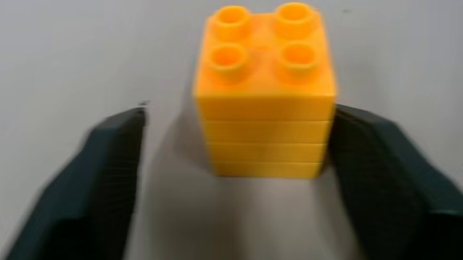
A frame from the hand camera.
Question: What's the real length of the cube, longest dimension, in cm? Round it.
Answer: Approximately 5 centimetres.

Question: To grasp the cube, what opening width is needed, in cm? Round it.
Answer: Approximately 3 centimetres.

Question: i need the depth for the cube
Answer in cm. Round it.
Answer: Approximately 7 centimetres.

